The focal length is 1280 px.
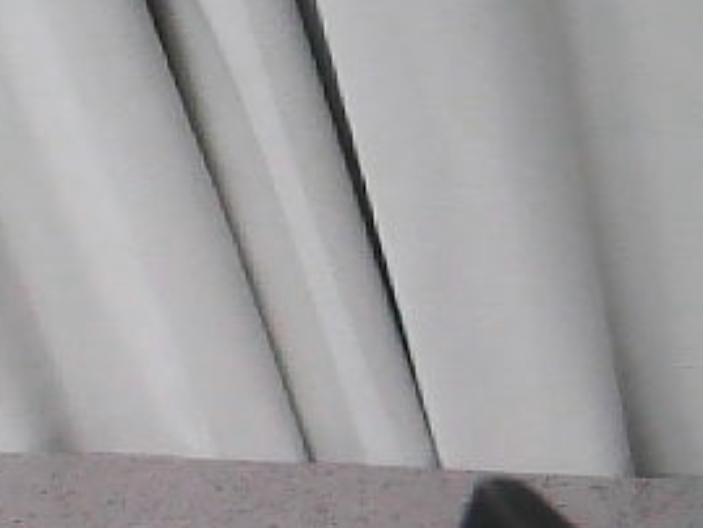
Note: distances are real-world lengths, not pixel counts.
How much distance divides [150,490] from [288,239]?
174 mm

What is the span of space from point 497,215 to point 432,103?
0.06m

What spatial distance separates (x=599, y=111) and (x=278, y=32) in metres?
0.15

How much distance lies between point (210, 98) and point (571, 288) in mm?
198

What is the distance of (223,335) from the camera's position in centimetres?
68.6

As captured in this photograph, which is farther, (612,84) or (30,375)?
(30,375)

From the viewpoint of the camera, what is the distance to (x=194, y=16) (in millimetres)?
615

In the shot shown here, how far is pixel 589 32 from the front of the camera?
0.56m

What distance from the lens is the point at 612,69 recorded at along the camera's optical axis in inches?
22.42

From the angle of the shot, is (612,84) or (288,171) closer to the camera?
(612,84)

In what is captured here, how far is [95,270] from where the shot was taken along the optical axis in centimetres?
71.0

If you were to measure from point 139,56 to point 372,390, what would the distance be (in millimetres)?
207

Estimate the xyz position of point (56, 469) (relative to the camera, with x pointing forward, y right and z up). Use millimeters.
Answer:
(759, -177, -124)

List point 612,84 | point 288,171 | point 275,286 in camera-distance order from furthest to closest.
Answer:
point 275,286 → point 288,171 → point 612,84

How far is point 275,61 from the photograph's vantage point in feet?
1.92

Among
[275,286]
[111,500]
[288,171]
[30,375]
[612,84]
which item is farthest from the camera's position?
[30,375]

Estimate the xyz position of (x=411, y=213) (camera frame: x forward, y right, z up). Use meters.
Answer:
(0.597, 0.028, 0.024)

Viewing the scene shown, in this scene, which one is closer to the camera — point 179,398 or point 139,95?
point 139,95

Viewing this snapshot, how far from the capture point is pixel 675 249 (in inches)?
23.59

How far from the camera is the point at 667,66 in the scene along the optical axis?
56.2 cm

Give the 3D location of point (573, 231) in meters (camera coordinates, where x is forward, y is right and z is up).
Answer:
(0.591, 0.099, 0.015)

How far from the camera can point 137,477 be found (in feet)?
2.39

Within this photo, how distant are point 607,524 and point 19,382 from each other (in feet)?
1.19
